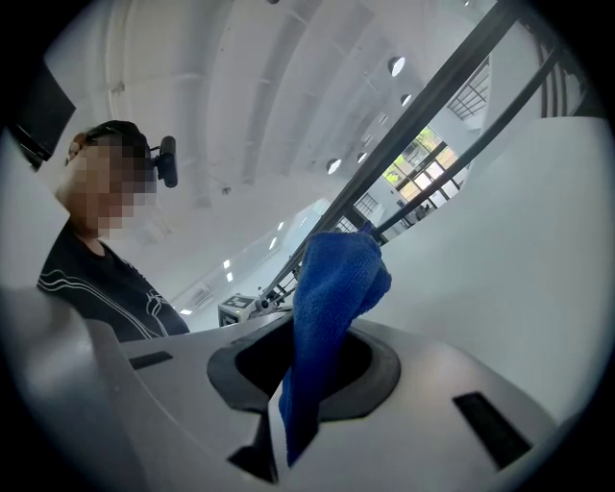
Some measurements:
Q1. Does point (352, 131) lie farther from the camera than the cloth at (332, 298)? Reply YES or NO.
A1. YES

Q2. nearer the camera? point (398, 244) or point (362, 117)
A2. point (398, 244)

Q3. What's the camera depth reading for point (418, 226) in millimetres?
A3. 383

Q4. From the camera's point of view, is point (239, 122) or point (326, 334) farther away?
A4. point (239, 122)

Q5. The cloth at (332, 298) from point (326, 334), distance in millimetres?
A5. 22

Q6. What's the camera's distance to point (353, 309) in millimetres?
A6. 80

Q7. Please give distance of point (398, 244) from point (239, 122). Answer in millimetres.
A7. 3619

